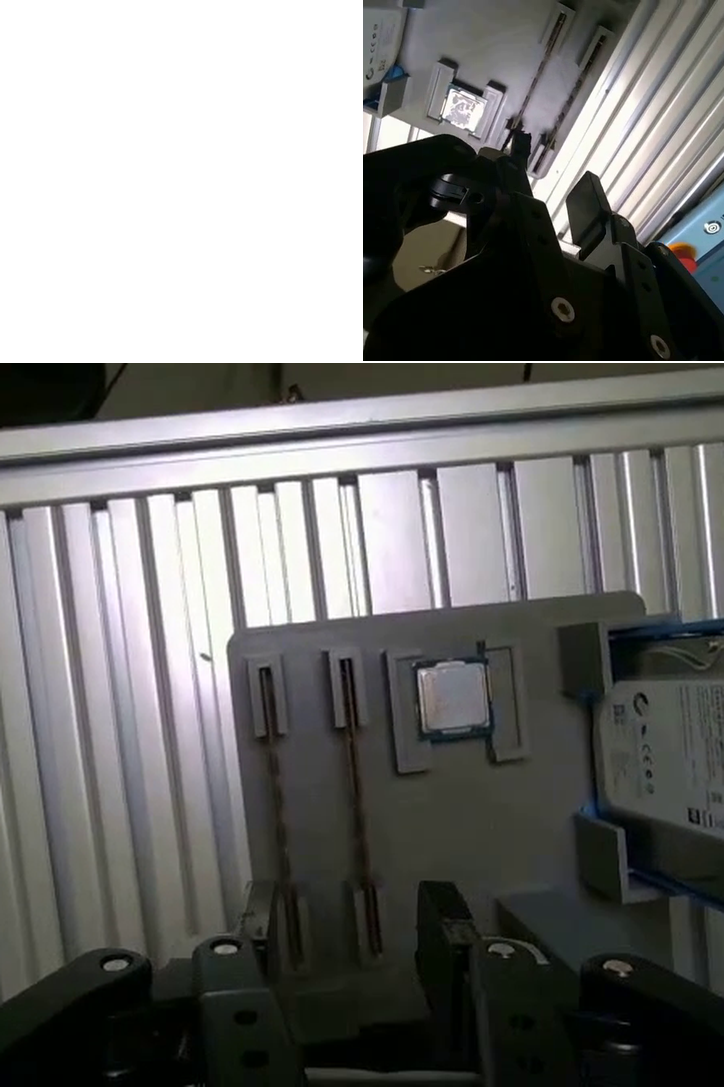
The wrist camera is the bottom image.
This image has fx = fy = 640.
is the small square processor chip at x=451, y=699 thinner than 0.014 m across
Return a boolean.
False
camera to the slatted table at x=71, y=718 distance pls
Answer in meters.
0.304
Compute the norm of the vector from the grey holder at x=505, y=829 to the ram at x=355, y=799. Answer in meters.
0.076
